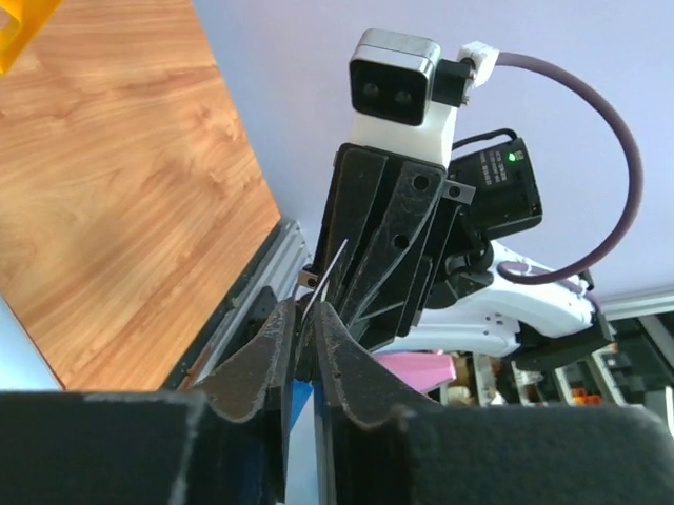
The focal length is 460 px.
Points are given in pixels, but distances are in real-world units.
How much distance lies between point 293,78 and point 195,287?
0.38m

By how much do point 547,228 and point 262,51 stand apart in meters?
0.54

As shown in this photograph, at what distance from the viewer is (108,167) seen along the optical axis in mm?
413

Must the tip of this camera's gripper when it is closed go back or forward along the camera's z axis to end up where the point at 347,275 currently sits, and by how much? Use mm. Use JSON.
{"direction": "forward", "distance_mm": 79}

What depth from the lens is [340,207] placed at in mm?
238

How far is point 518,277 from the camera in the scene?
0.42 metres

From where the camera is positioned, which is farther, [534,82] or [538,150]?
[538,150]

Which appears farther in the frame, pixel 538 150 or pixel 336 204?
pixel 538 150

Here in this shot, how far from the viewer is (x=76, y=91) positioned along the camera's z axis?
39.7 centimetres

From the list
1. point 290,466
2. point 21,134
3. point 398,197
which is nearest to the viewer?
point 398,197

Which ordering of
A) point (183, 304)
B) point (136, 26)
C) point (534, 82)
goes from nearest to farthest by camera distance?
1. point (183, 304)
2. point (136, 26)
3. point (534, 82)

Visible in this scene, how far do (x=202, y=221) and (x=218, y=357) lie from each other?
0.16m

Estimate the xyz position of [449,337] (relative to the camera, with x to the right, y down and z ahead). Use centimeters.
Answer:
(12.9, 9.9, 53.7)

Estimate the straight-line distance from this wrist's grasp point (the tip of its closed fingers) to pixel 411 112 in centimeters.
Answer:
14.0

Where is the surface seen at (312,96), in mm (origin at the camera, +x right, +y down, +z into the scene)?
(-40, -245, 715)

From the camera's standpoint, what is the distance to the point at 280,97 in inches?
28.43

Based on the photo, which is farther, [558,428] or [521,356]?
[521,356]

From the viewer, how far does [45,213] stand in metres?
0.34

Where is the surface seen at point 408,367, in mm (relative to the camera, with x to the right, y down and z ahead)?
(136, 223, 887)

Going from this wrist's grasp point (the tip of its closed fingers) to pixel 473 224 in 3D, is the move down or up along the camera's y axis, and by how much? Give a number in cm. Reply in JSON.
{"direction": "up", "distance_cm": 3.8}

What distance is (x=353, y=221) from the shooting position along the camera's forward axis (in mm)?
236

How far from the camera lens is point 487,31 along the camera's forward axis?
0.64 meters

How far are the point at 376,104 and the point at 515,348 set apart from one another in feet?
1.32

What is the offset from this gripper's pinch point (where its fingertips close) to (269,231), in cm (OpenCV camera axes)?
(-9.9, -5.2, 57.5)

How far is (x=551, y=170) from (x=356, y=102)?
0.57m

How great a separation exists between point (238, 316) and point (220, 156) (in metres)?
0.23

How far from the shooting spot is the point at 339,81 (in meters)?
0.70
